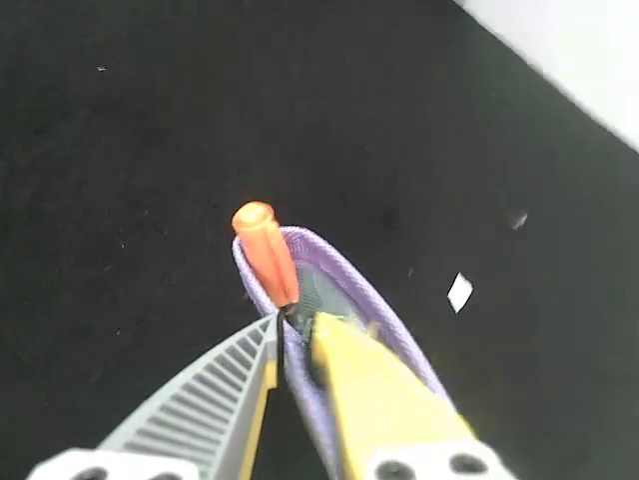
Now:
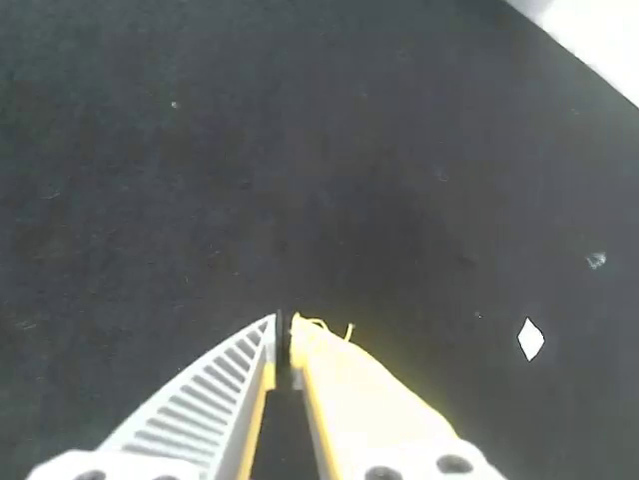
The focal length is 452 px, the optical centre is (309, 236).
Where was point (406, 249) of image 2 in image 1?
[337, 212]
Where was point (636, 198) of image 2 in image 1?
[554, 158]
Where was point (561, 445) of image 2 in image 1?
[493, 390]
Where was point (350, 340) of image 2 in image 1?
hidden
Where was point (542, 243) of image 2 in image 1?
[467, 203]
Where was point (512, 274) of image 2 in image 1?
[439, 233]
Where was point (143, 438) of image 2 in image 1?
on the gripper
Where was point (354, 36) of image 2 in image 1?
out of view
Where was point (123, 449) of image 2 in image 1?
on the gripper
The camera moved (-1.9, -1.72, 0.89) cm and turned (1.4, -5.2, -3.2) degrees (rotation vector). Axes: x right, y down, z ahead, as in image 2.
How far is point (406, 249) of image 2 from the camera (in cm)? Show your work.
In image 1: (337, 212)
Lens distortion: small
With the camera's turn undone = (337, 212) rotated by (-1.4, 5.2, 3.2) degrees = (379, 226)
Shift in x = 379 - 406 = -27 px
Pixels from centre = 379 - 309 = 70 px
Depth = (focal length * move right - pixels from centre * move ahead) / shift = (452 * (-1.9) - 70 * 0.89) / (-27) = (-858.8 - 62.3) / (-27) = -921.1 / (-27) = 34.1 cm
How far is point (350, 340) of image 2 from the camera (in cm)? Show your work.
In image 1: hidden, so can't triangulate
Depth by eye ≈ 31.5 cm
